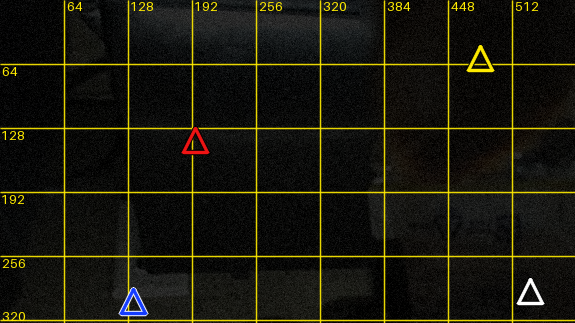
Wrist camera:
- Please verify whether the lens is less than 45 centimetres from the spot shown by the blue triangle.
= No
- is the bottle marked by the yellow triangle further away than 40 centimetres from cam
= No
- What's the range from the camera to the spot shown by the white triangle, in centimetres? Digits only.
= 14.9
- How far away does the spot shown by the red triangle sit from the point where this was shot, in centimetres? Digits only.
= 48.0
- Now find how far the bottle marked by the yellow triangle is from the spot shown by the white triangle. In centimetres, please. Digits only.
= 5.7
